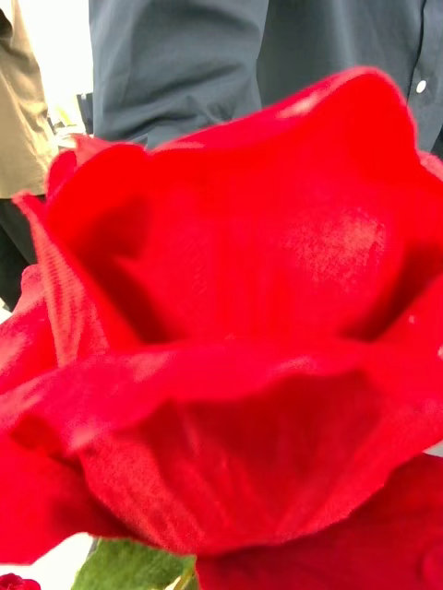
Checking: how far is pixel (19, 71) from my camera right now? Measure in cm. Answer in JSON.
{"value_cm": 96.8}
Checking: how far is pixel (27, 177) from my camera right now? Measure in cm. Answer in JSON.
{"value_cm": 104.1}
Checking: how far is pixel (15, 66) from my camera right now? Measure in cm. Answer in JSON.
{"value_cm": 95.3}
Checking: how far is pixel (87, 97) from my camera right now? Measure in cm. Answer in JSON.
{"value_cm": 178.1}
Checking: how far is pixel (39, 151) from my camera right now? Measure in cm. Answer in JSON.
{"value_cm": 105.3}
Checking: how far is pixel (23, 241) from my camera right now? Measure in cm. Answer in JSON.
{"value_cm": 110.5}
